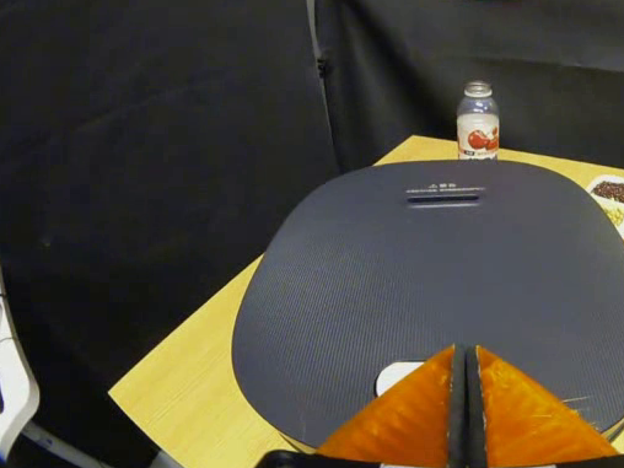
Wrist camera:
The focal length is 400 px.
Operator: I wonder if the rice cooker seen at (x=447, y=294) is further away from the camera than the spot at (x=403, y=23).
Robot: No.
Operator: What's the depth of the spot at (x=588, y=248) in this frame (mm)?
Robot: Approx. 163 mm.
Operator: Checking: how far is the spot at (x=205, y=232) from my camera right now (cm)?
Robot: Approx. 95.6 cm.
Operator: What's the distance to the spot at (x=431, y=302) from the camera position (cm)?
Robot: Approx. 17.1 cm.
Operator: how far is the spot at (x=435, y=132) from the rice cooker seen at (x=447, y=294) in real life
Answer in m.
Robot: Approx. 0.742 m.
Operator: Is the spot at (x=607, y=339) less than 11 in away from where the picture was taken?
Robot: Yes.
